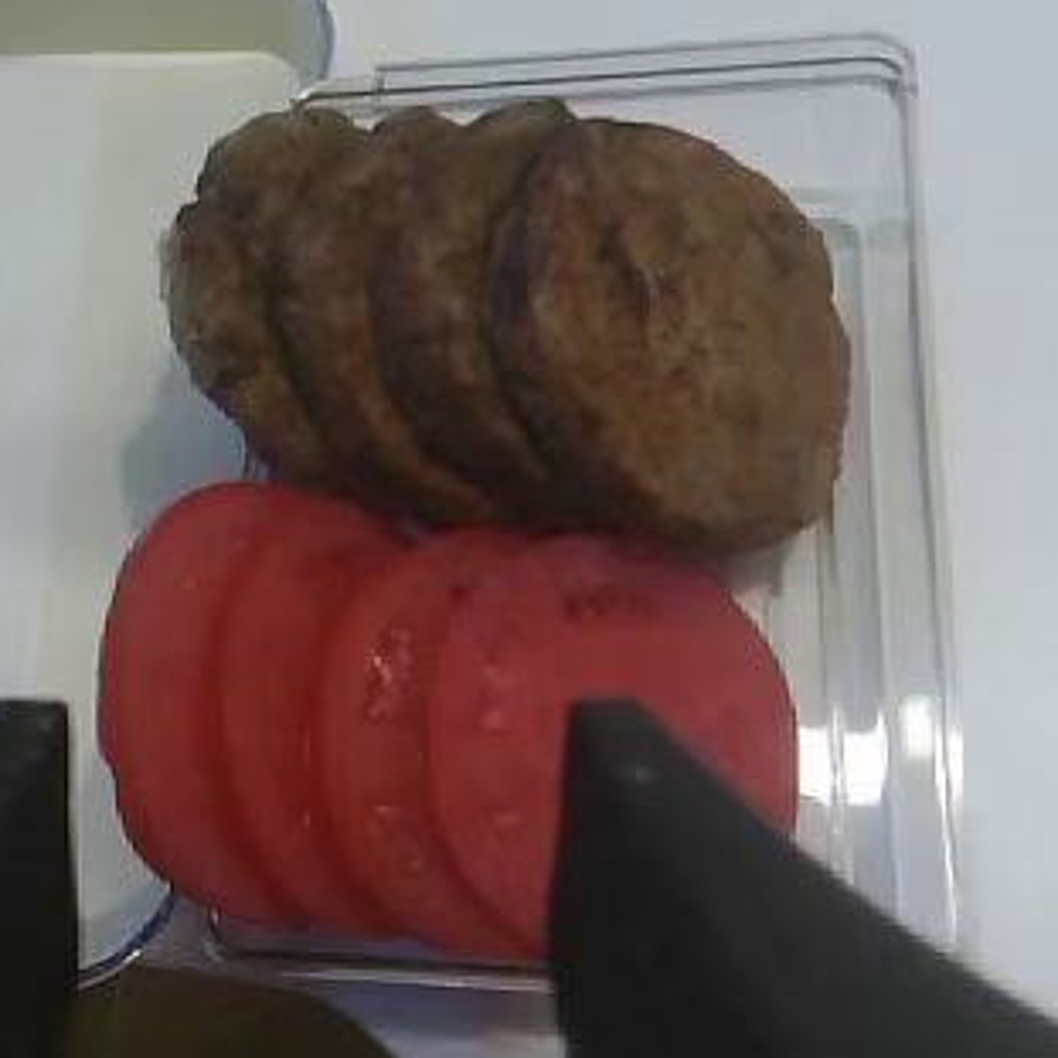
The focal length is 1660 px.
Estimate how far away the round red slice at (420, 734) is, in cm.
31.4
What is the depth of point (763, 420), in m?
0.34
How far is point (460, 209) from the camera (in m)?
0.33
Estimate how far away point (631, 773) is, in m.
0.10
